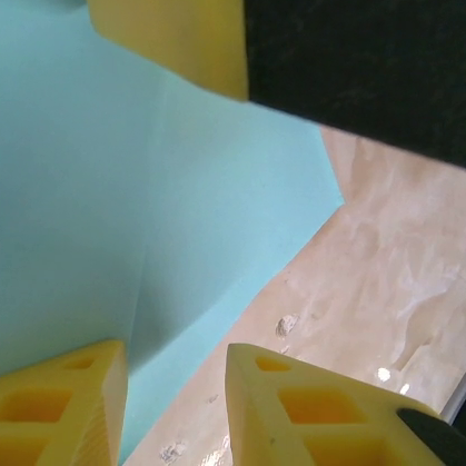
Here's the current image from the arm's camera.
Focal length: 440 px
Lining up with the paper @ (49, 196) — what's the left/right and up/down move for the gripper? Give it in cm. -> left: 2.3 and up: 3.9
